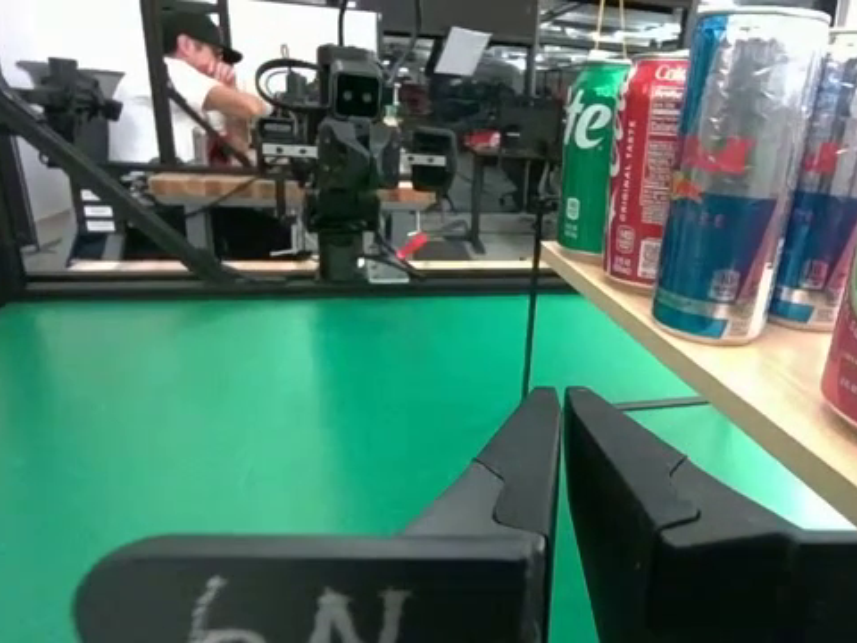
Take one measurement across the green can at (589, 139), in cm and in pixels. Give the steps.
Actual span ≈ 11.8 cm
Edges: (574, 251), (601, 62)
Span in pixels = sqrt((601 - 574)^2 + (251 - 62)^2) = 191 px
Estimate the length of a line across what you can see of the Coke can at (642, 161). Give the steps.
Actual span ≈ 12.2 cm
Edges: (626, 285), (657, 53)
Span in pixels = sqrt((657 - 626)^2 + (285 - 53)^2) = 234 px
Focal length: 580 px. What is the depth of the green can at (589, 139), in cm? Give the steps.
Distance from the camera = focal length * actual span / span in pixels = 580 * 11.8 / 191 = 35.8 cm
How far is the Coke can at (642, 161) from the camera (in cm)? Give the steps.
Distance from the camera = focal length * actual span / span in pixels = 580 * 12.2 / 234 = 30.2 cm
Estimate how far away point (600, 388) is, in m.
0.589
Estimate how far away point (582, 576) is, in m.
0.340
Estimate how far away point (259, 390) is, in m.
0.535
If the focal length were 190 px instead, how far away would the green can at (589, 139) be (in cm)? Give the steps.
Distance from the camera = focal length * actual span / span in pixels = 190 * 11.8 / 191 = 11.7 cm
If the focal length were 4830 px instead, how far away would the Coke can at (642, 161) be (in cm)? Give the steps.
Distance from the camera = focal length * actual span / span in pixels = 4830 * 12.2 / 234 = 251.8 cm
